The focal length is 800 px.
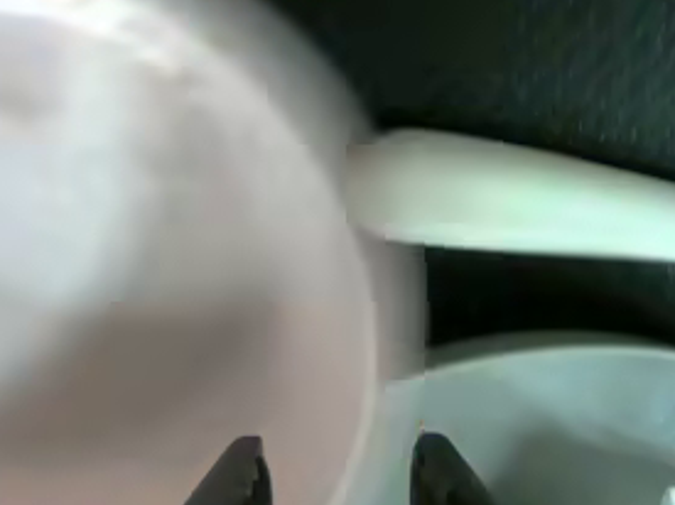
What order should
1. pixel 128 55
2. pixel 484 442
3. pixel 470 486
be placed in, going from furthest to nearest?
pixel 484 442 > pixel 128 55 > pixel 470 486

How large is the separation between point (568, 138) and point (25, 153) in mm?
100

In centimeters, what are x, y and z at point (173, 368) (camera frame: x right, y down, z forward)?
(-3.2, 2.3, 16.0)

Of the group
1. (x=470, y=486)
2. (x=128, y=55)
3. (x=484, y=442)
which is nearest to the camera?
(x=470, y=486)

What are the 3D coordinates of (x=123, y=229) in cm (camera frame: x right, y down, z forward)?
(-3.9, -0.4, 14.7)

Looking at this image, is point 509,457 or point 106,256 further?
point 509,457

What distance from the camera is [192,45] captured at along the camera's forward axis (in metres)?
0.128

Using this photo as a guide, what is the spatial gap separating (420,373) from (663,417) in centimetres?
5.8

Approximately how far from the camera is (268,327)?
0.156 metres

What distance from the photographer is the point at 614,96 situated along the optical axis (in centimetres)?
15.0

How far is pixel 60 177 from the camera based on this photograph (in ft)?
0.462

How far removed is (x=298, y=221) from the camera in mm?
148

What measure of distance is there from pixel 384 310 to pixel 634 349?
0.053 metres

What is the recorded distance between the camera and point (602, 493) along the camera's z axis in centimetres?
18.8

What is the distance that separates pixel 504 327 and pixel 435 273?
2.1cm

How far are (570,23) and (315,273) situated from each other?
6.6cm

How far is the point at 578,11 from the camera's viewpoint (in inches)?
5.62

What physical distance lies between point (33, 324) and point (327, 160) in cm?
6.5

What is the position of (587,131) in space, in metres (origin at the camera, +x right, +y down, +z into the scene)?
(0.049, -0.024, 0.153)

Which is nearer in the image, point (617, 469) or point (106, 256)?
point (106, 256)

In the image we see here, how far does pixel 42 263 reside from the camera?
149mm

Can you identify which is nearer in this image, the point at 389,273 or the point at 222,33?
the point at 222,33

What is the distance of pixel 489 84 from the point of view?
5.81 inches
